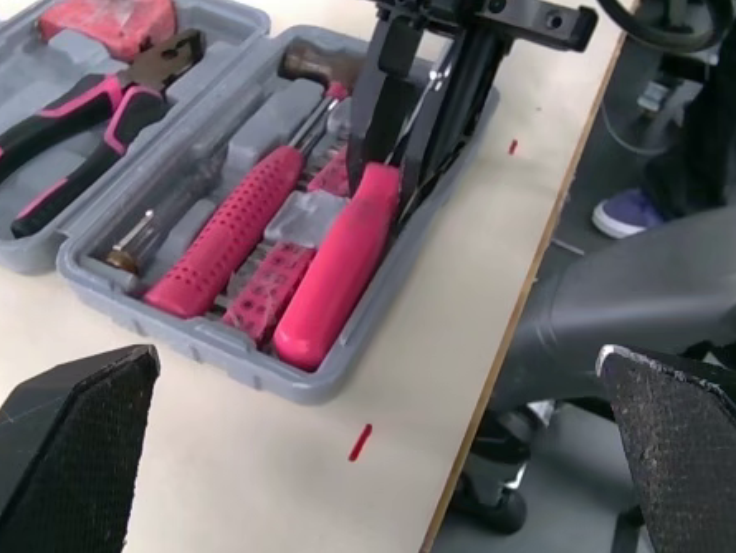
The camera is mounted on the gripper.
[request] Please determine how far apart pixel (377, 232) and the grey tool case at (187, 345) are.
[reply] 84 mm
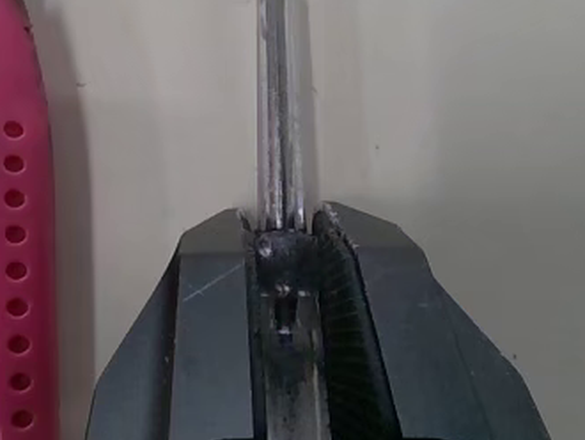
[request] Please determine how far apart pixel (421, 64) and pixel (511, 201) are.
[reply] 24 mm
